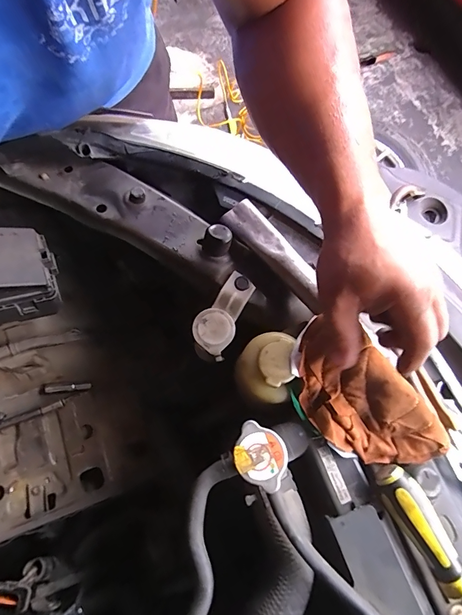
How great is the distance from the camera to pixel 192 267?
407 millimetres

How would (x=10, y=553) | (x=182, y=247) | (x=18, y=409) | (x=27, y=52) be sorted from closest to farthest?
1. (x=27, y=52)
2. (x=182, y=247)
3. (x=18, y=409)
4. (x=10, y=553)

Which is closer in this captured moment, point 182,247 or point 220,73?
point 182,247

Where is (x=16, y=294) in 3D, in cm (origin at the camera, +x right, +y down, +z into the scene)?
(-22.4, -1.4, 38.6)

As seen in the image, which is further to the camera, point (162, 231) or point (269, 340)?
point (162, 231)

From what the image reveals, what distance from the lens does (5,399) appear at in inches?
21.10

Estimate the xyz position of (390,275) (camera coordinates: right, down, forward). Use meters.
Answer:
(0.114, -0.023, 0.264)

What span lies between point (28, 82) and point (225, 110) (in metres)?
1.761

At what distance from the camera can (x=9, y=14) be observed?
0.708 ft

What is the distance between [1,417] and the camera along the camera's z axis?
0.529 meters

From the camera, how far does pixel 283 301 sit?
41.5 cm

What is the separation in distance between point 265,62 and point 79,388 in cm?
47.1

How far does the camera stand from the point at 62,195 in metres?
0.422

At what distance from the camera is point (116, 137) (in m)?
0.434

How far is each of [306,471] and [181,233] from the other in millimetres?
277

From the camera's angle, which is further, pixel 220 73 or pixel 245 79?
pixel 220 73

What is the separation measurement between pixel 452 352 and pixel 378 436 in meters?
0.138

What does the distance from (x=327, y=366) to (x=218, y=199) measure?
228 mm

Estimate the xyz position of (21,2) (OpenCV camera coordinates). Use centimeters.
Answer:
(-11.9, -17.4, 21.1)

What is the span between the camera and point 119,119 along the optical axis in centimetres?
44.3

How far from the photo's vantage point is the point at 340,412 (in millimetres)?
341

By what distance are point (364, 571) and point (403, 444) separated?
0.366ft

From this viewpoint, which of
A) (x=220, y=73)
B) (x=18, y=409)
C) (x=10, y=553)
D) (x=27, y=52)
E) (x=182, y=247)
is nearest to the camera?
(x=27, y=52)
